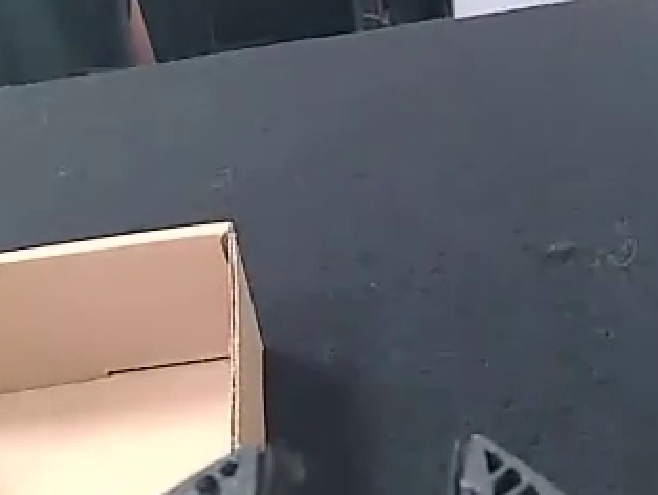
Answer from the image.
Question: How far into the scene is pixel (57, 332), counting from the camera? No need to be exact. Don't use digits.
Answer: Eleven inches.

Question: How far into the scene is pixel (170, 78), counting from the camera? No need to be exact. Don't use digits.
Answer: Eighteen inches.

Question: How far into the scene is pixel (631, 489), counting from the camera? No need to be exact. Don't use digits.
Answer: Ten inches.

